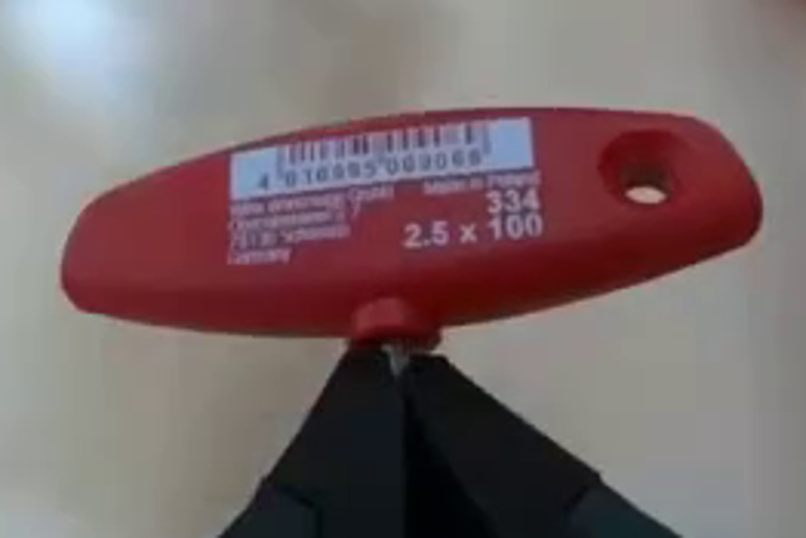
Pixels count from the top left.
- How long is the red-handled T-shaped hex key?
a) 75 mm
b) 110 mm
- a)
